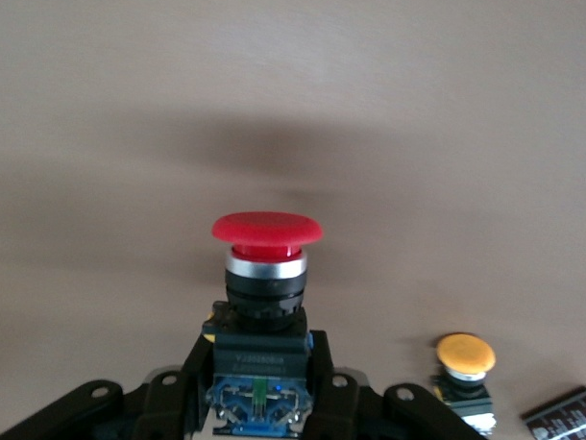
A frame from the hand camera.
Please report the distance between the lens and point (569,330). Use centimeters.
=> 29.4 cm
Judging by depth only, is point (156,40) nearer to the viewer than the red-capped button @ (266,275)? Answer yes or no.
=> no
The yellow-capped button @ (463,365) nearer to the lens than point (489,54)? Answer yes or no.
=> no
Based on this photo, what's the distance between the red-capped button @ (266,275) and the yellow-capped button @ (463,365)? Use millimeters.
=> 217 mm
